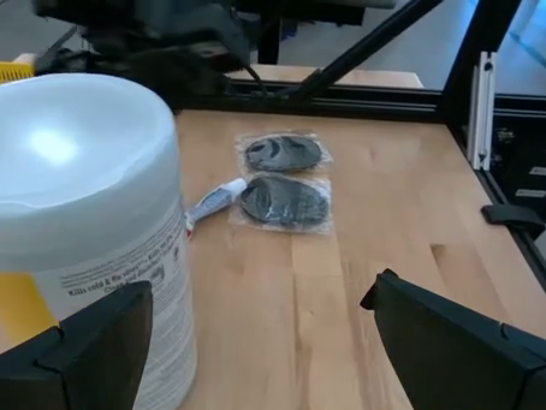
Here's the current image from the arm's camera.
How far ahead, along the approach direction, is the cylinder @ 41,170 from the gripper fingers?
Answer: 0.042 meters
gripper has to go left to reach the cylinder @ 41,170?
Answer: Yes
